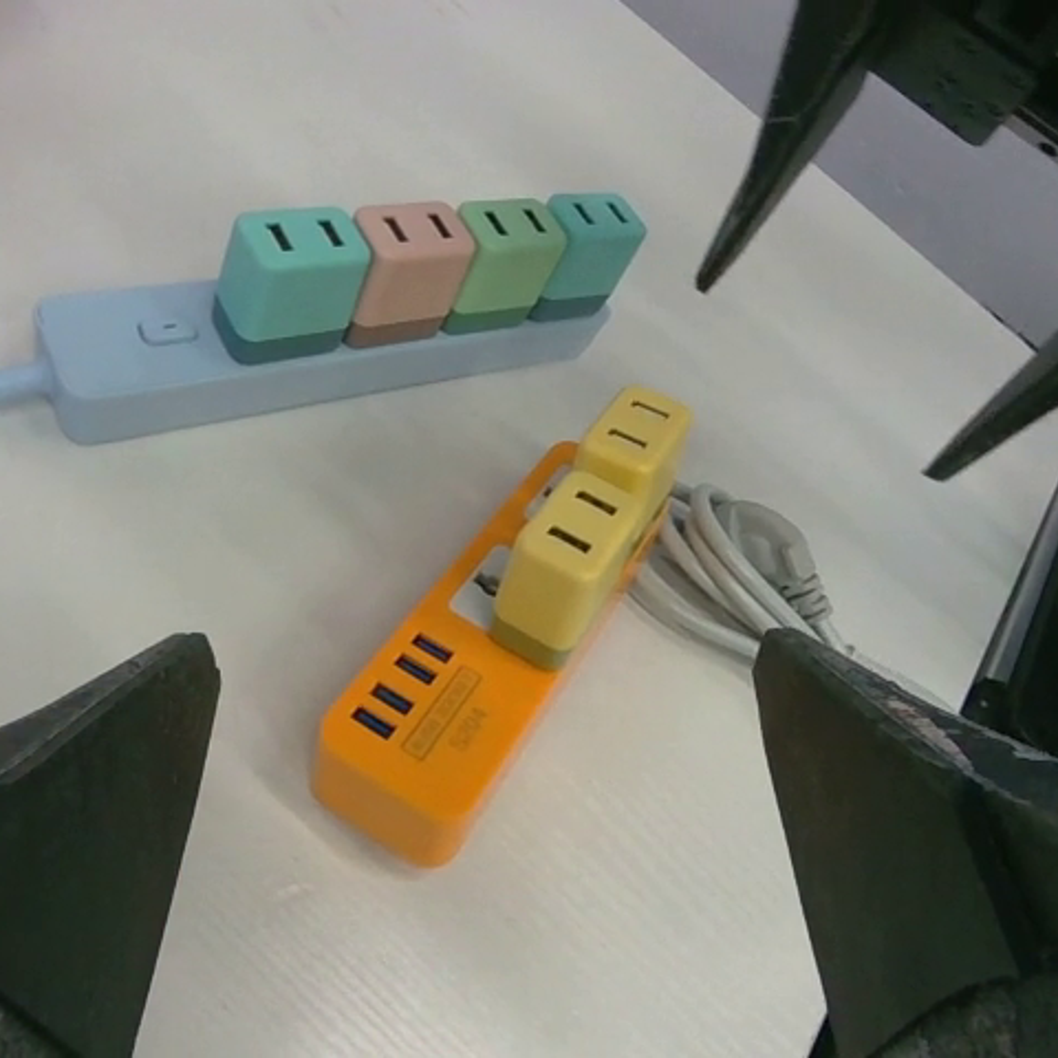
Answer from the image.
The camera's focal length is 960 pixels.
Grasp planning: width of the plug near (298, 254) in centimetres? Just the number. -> 4.5
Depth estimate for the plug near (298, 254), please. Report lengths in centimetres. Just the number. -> 29.4
